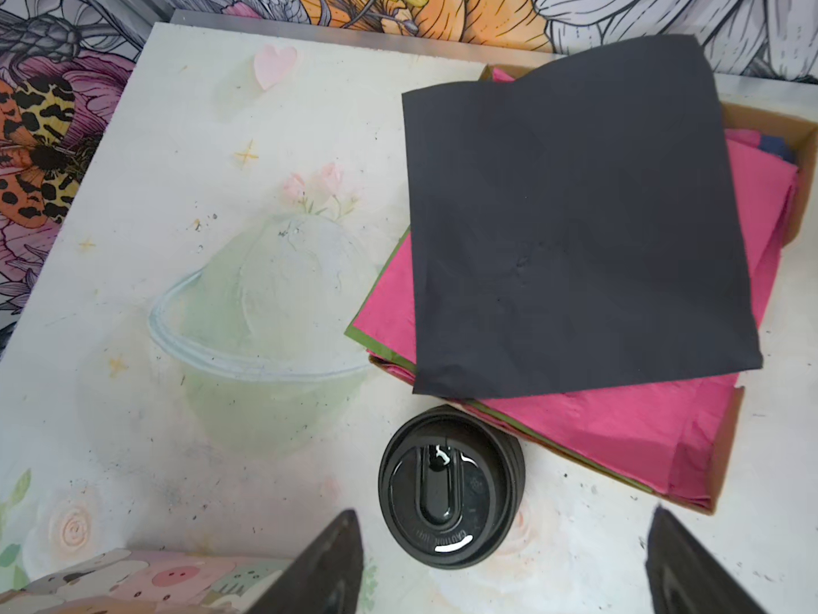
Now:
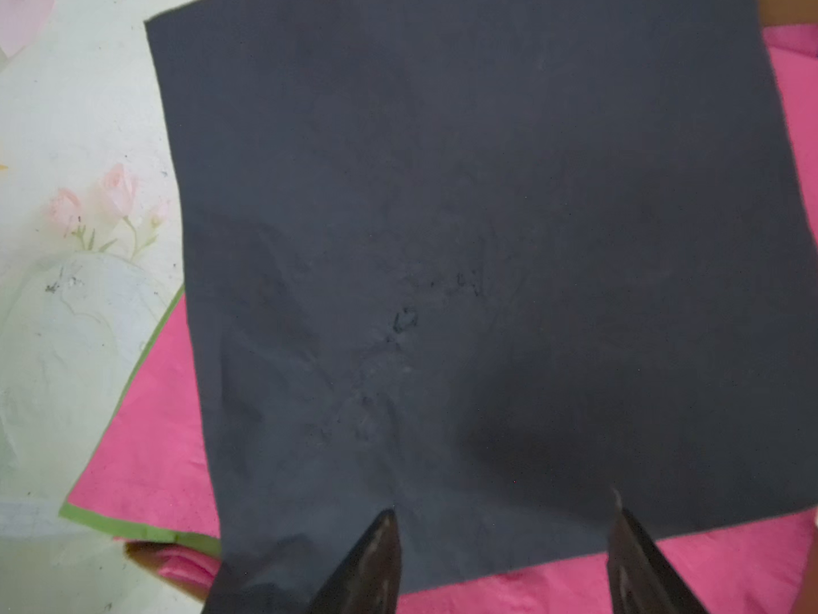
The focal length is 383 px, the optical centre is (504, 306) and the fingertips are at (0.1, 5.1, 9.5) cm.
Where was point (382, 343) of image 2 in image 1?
[509, 271]
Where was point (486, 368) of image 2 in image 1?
[564, 288]
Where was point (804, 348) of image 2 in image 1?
[731, 290]
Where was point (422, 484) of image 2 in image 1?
[525, 343]
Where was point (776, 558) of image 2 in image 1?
[711, 403]
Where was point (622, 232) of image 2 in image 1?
[642, 225]
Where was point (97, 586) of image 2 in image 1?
[299, 413]
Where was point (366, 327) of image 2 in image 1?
[502, 262]
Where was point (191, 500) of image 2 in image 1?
[405, 338]
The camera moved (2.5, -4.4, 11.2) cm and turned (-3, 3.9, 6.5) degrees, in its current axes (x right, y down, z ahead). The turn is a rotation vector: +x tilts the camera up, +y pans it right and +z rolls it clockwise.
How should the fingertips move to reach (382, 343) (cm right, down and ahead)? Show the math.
In image 1: (509, 271)
Lens distortion: small
Without the rotation = (509, 271) rotated by (3, -3.9, -6.5) degrees = (478, 252)
Disparity in x = 478 - 382 = 96 px
Pixels from centre = 478 - 504 = -26 px
Depth = (focal length * move right - pixels from centre * move ahead) / disparity = (383 * 2.5 - (-26) * 11.2) / 96 = (957.5 - (-291.2)) / 96 = 1248.7 / 96 = 13.0 cm
Right of the camera = (x - centre x) * depth / focal length = (382 - 504) * 13.0 / 383 = -4.1 cm
Down from the camera = (y - centre y) * depth / focal length = (343 - 306) * 13.0 / 383 = 1.3 cm
Offset = (right, down, depth) - fingertips = (-4.1, 1.3, 13.0) - (0.1, 5.1, 9.5) = (-4.2, -3.8, 3.5) cm
Between the fingers? no
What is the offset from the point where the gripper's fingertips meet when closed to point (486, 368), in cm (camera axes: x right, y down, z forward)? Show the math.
In image 1: (564, 288)
Lens distortion: small
Without the rotation = (564, 288) rotated by (3, -3.9, -6.5) degrees = (534, 263)
Disparity in y = 263 - 368 = -105 px
Pixels from centre = 263 - 306 = -43 px
Depth = (focal length * move down - pixels from centre * move ahead) / disparity = (383 * (-4.4) - (-43) * 11.2) / (-105) = (-1685.2 - (-481.6)) / (-105) = -1203.6 / (-105) = 11.5 cm
Right of the camera ~ -0.5 cm
Down from the camera ~ 1.7 cm
Offset = (right, down, depth) - fingertips = (-0.5, 1.7, 11.5) - (0.1, 5.1, 9.5) = (-0.6, -3.4, 2.0) cm
Between the fingers? no
